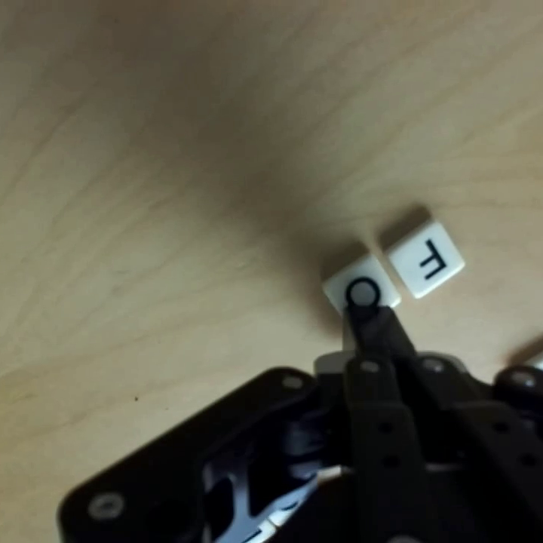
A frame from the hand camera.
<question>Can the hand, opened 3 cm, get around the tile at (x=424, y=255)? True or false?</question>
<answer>true</answer>
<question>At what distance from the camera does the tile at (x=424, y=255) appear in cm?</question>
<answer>roughly 16.6 cm</answer>
